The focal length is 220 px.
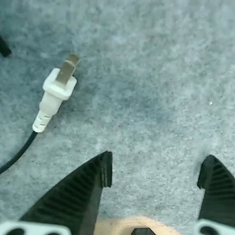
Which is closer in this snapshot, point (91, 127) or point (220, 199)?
point (220, 199)

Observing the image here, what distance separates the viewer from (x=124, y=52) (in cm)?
12.4

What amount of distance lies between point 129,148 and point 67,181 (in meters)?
0.06

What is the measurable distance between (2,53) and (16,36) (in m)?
0.01

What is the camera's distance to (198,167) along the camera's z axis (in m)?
0.15

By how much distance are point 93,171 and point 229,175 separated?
0.07 meters

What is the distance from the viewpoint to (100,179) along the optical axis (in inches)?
4.47

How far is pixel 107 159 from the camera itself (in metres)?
0.12

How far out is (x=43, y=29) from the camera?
0.399 feet

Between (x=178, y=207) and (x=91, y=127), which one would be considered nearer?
(x=91, y=127)

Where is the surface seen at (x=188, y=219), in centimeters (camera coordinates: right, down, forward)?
(5.6, 8.0, 17.2)

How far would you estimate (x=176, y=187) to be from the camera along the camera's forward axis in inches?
6.29

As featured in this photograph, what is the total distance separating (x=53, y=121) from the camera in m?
0.14

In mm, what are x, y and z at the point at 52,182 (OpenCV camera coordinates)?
(-48, 48, 166)

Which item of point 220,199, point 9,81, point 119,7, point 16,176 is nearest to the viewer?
point 220,199

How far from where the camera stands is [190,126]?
140 millimetres

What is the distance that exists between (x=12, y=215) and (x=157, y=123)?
0.461 ft

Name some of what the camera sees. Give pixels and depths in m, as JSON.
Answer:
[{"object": "loose white two-prong plug", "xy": [56, 90], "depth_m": 0.114}]
